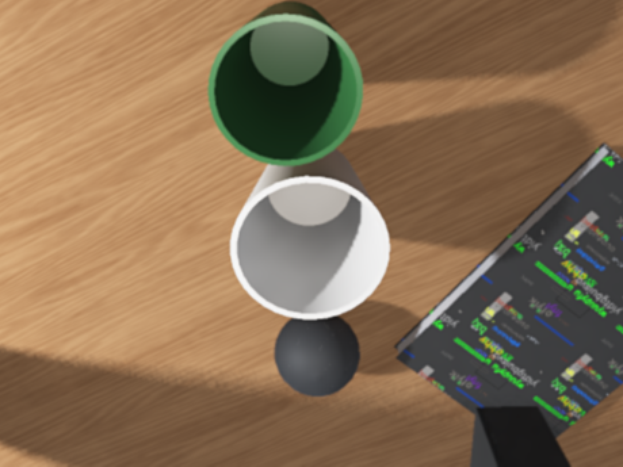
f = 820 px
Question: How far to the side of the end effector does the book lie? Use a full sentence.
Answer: The side offset from the fingertips to the book works out to 19.8cm right.

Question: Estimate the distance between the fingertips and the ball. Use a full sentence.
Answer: Right now, the ball is 38.2cm from the gripper tips.

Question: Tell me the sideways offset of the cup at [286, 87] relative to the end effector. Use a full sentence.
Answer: The TCP must translate sideways to align with the cup at [286, 87], by 1.6cm right.

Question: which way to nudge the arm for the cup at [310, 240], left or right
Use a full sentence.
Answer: To grasp the cup at [310, 240], the jaws have to slide right.

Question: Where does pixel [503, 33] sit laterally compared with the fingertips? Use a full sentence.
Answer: I need to move sideways to line up with pixel [503, 33], and the move is 14.2cm right.

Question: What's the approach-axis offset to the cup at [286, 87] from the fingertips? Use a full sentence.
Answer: Measured along the approach axis, the fingertips are short of the cup at [286, 87] by 37.1cm.

